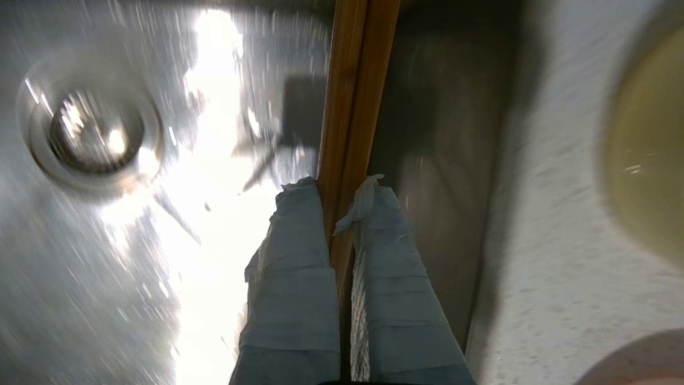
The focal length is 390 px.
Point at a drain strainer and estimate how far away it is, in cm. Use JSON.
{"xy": [98, 157], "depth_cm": 35.6}
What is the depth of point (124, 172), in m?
0.360
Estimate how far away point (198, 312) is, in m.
0.376
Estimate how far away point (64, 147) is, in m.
0.354
